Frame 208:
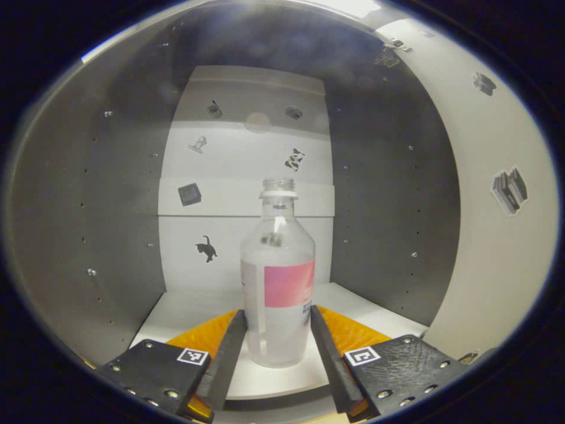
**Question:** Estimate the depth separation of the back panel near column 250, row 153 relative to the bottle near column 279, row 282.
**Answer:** 10.0 inches

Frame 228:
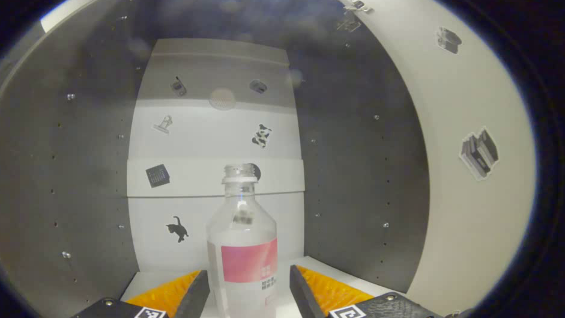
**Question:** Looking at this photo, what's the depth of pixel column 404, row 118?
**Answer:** 8.4 inches

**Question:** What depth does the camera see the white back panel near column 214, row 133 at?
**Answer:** 14.4 inches

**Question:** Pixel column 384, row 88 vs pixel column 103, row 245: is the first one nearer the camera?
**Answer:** no

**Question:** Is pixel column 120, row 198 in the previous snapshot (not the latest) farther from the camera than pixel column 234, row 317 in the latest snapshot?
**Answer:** yes

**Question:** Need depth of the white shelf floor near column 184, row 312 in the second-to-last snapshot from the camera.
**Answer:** 9.3 inches

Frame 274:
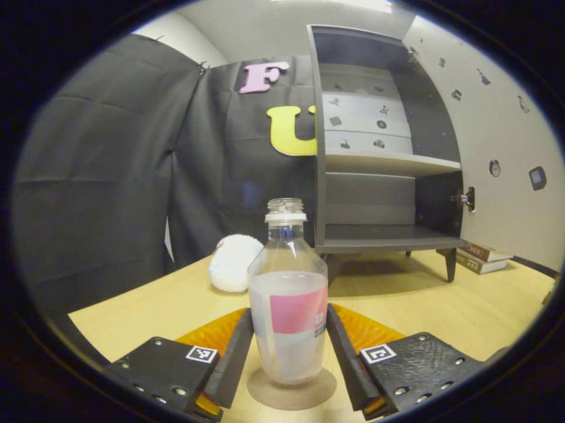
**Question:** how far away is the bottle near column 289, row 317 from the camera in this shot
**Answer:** 3.9 inches

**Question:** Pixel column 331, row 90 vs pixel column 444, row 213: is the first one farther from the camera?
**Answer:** yes

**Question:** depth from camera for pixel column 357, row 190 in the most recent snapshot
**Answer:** 23.3 inches

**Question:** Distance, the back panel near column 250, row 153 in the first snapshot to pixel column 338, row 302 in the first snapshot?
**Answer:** 14.5 inches

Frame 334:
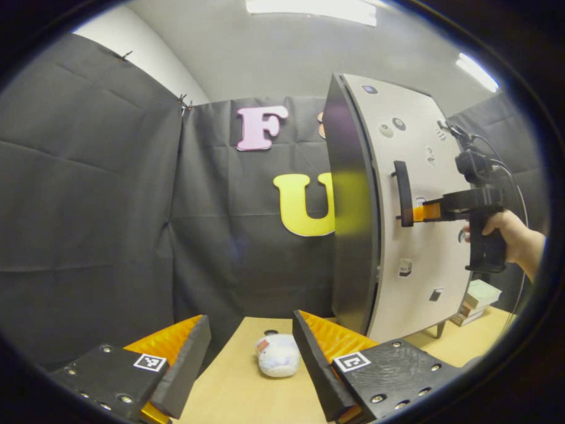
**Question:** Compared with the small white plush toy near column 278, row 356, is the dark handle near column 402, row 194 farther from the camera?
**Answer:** no

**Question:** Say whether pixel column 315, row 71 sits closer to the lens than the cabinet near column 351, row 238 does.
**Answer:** no

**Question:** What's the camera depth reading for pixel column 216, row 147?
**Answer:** 38.2 inches

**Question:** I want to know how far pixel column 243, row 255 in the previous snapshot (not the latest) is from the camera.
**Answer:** 17.5 inches

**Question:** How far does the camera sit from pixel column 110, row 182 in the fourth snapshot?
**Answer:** 20.8 inches

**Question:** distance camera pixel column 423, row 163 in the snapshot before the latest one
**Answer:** 12.4 inches

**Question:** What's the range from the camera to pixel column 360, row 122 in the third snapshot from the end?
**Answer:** 11.2 inches

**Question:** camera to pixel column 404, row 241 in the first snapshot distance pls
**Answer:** 9.1 inches

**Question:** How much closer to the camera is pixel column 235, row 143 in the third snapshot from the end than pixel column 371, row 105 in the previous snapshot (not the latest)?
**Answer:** 7.9 inches

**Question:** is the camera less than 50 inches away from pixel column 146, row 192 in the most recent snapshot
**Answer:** yes

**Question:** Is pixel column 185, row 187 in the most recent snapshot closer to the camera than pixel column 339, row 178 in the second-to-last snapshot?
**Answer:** no

